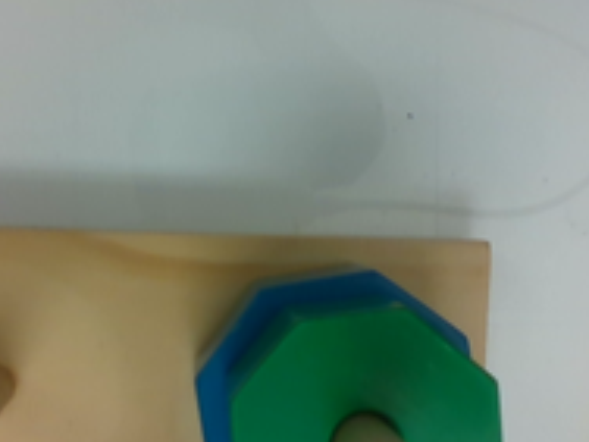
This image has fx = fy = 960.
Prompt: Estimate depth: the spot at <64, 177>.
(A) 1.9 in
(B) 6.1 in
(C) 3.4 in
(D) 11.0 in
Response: D

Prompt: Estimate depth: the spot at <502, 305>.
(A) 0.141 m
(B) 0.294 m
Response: B

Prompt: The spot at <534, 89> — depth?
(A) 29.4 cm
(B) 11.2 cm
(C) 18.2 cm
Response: A

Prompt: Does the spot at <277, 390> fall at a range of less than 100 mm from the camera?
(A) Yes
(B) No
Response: B

